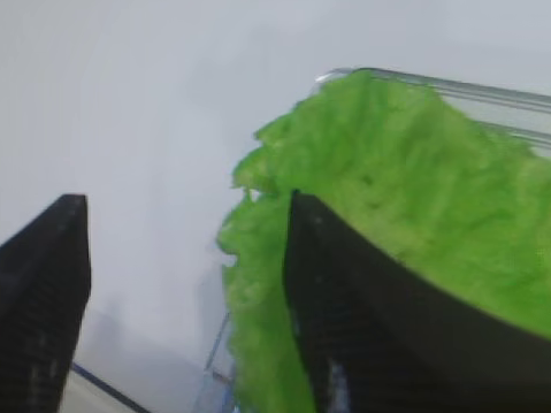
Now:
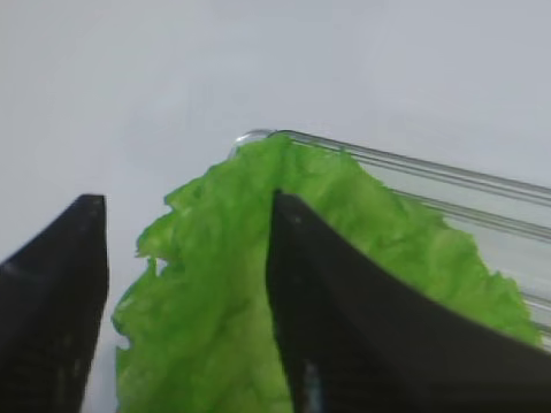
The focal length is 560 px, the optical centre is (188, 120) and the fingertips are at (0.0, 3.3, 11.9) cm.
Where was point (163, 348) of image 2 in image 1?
[267, 263]
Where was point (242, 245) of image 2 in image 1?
[330, 174]
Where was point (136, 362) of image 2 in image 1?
[243, 276]
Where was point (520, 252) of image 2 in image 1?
out of view
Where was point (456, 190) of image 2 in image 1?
[545, 118]
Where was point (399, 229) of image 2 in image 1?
[485, 159]
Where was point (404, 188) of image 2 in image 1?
[489, 118]
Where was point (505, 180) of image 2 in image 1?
out of view
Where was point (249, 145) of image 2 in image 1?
[331, 82]
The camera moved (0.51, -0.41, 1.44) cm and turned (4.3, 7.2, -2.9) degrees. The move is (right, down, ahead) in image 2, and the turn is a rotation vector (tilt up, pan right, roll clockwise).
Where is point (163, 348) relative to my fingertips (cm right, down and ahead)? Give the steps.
Match in image 1: (267, 263)
Lens distortion: small
With the camera's turn undone = (267, 263) rotated by (-4.3, -7.2, 2.9) degrees = (189, 309)
Disparity in y = 309 - 348 = -39 px
Pixels from centre = 309 - 120 = 189 px
Depth = (focal length * move down - pixels from centre * move ahead) / disparity = (560 * (-0.41) - 189 * 1.44) / (-39) = (-229.6 - 272.16) / (-39) = -501.76 / (-39) = 12.9 cm
Right of the camera = (x - centre x) * depth / focal length = (163 - 188) * 12.9 / 560 = -0.6 cm
Down from the camera = (y - centre y) * depth / focal length = (348 - 120) * 12.9 / 560 = 5.3 cm
From the fingertips = (right, down, depth) - fingertips = (-0.6, 5.3, 12.9) - (0.0, 3.3, 11.9) = (-0.6, 2.0, 1.0) cm
Is that point where the fingertips would close? no
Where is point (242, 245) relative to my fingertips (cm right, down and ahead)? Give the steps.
Match in image 1: (330, 174)
Lens distortion: small
With the camera's turn undone = (330, 174) rotated by (-4.3, -7.2, 2.9) degrees = (254, 220)
Disparity in y = 220 - 245 = -25 px
Pixels from centre = 220 - 120 = 100 px
Depth = (focal length * move down - pixels from centre * move ahead) / disparity = (560 * (-0.41) - 100 * 1.44) / (-25) = (-229.6 - 144) / (-25) = -373.6 / (-25) = 14.9 cm
Right of the camera = (x - centre x) * depth / focal length = (242 - 188) * 14.9 / 560 = 1.4 cm
Down from the camera = (y - centre y) * depth / focal length = (245 - 120) * 14.9 / 560 = 3.3 cm
From the fingertips = (right, down, depth) - fingertips = (1.4, 3.3, 14.9) - (0.0, 3.3, 11.9) = (1.4, 0.0, 3.0) cm
Is that point where the fingertips would close? no
